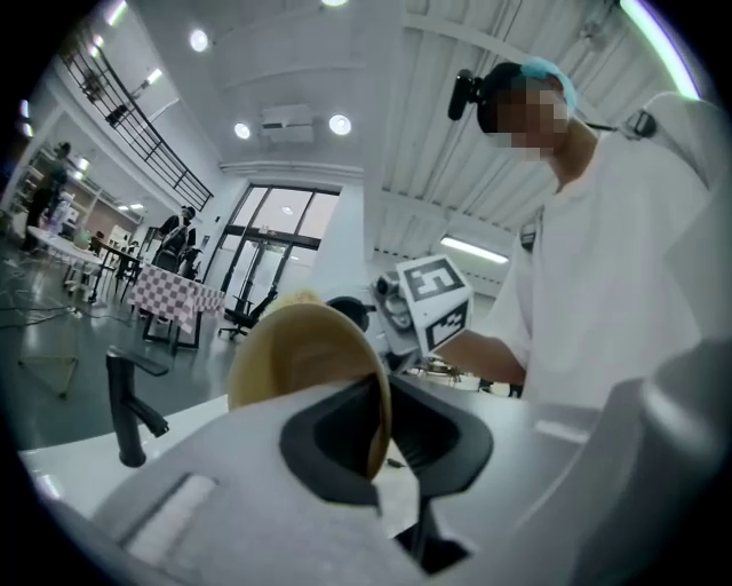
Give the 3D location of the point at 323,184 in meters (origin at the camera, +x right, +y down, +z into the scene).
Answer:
(-1.604, -3.235, 4.723)

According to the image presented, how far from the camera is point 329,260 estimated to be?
4.134 meters

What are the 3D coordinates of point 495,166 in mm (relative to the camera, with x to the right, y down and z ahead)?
(1324, -1361, 1433)

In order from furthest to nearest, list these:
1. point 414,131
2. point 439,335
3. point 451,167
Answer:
point 451,167
point 414,131
point 439,335

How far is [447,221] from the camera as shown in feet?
7.577

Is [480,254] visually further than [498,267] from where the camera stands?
No

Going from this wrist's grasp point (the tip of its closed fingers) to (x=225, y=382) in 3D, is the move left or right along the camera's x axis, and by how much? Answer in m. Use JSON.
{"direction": "left", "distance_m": 1.384}

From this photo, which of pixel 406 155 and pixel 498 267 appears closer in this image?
pixel 406 155

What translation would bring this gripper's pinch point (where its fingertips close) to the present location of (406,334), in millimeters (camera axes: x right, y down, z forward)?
(23, -9, 58)

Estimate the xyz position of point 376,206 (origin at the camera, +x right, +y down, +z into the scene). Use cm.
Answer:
(2.1, -119.2, 232.9)

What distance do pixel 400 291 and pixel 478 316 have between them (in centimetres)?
489.6

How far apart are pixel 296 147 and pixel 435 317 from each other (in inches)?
250.70

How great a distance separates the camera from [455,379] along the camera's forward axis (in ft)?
12.271

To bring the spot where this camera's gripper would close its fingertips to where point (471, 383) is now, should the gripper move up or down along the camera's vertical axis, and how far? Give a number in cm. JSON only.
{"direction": "down", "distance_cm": 234.3}

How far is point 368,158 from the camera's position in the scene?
5.212 ft

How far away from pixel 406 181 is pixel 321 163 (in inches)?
143.88

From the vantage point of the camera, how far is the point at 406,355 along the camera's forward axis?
6.51 inches

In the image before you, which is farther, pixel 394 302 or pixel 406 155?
pixel 406 155

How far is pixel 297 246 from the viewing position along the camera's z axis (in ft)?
14.604

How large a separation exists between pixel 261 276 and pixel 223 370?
3.413 m

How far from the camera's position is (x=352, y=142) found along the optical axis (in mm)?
3735

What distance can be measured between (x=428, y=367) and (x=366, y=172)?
12.921ft

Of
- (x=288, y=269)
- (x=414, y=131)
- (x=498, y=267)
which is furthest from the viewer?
(x=288, y=269)

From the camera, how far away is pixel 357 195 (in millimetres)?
4591

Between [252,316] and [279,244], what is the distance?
242.7 cm

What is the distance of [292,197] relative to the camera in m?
4.827

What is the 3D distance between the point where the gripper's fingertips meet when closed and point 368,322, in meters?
0.078
